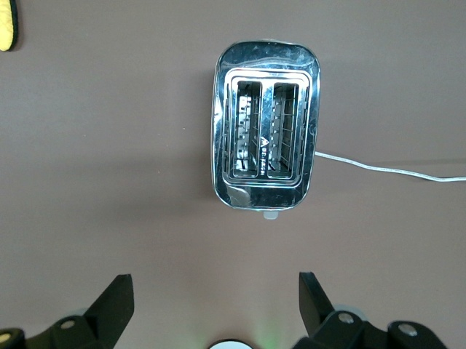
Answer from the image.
1. To point the jaws dead-on at the toaster @ (266,142), how much should they move horizontally and vertically in the gripper's frame?
Right 6.0 cm, then up 7.9 cm
2. How far to go forward till I'm level with the toaster @ (266,142)?
26.4 cm
